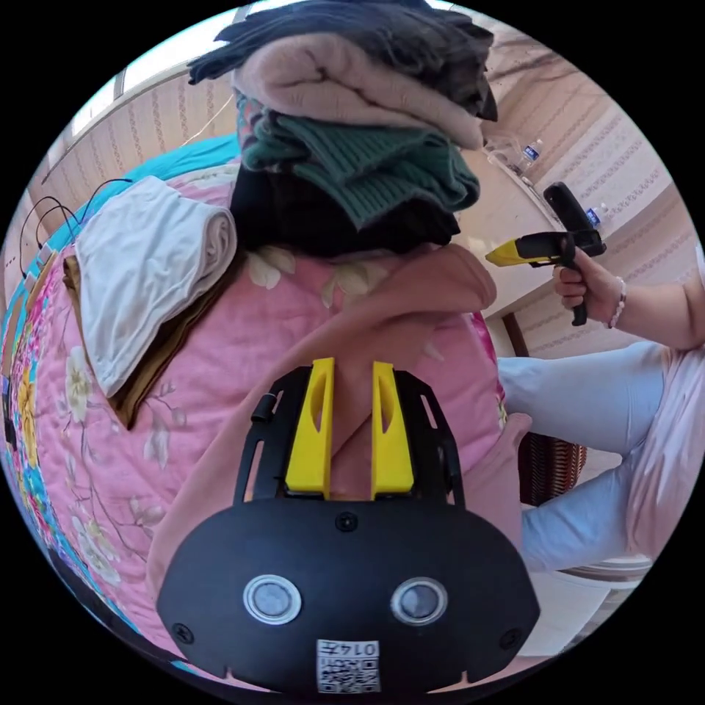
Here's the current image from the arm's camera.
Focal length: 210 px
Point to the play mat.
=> not visible
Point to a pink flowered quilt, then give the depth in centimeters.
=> (242, 345), 18 cm
